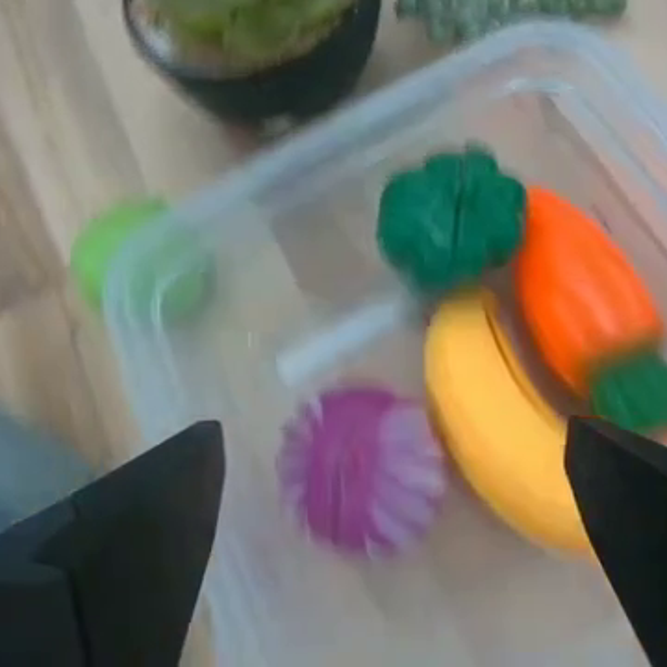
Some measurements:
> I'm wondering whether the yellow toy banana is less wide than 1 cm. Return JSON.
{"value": false}
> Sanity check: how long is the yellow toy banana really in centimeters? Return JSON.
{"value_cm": 8.4}
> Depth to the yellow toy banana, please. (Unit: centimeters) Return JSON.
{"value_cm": 18.2}
